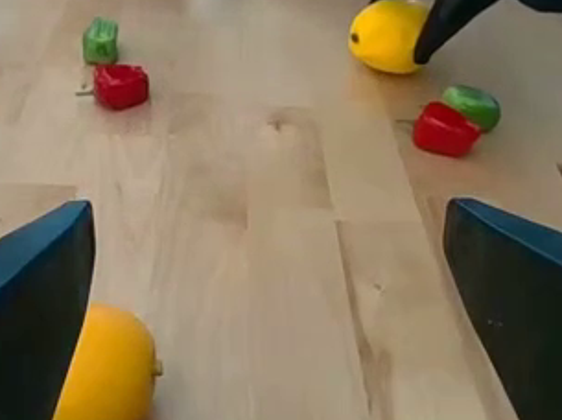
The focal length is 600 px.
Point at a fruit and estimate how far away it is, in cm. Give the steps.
Location: (389, 35)
Opposite edges: (351, 29), (416, 38)
Apparent size = √((416 - 351)² + (38 - 29)²) = 66 px
Physical size ≈ 4.4 cm
Depth = focal length × physical size / apparent size = 600 × 4.4 / 66 = 40.0 cm
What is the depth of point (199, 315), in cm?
26.9
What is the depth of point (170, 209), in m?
0.32
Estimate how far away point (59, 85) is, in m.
0.40
